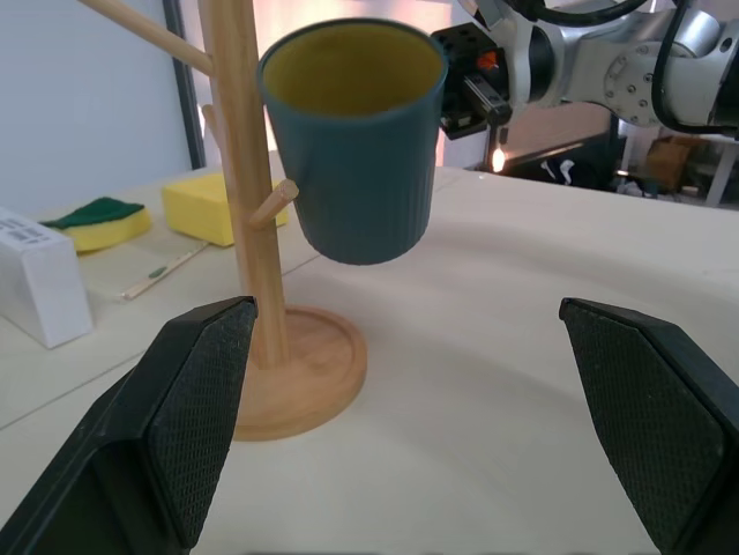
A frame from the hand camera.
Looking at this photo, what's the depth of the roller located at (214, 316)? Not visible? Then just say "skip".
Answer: skip
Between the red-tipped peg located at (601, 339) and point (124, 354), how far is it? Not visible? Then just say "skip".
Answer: skip
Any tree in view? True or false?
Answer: True
